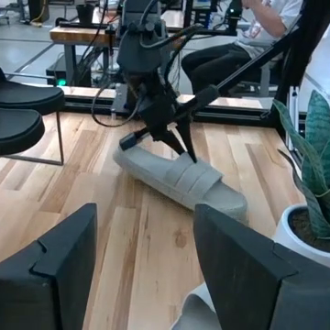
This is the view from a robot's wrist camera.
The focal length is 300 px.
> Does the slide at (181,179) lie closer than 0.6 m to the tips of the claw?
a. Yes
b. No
a
